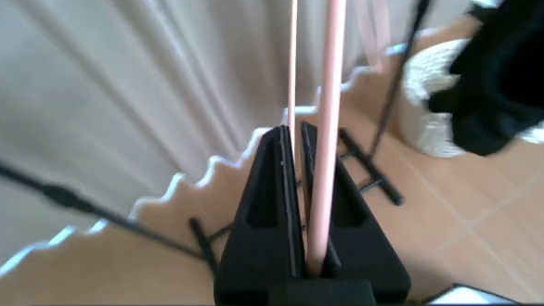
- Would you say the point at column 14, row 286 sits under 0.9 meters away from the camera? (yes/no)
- No.
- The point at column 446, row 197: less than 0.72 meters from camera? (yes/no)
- No.
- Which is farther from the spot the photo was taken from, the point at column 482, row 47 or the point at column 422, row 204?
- Looks like the point at column 422, row 204.
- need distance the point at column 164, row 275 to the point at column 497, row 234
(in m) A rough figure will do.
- I'd say 1.3 meters.
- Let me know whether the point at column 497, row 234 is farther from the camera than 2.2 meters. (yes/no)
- No.
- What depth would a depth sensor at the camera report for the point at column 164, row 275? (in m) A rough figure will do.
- I'd say 1.2 meters.
